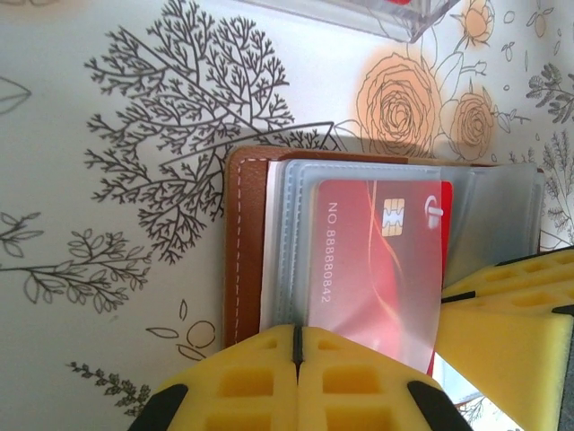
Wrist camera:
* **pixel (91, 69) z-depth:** 2.7 in
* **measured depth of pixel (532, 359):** 3.5 in
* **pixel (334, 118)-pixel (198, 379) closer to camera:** Pixel (198, 379)
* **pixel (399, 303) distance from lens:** 4.2 in
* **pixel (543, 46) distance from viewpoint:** 6.2 in
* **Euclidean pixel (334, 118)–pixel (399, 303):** 2.3 in
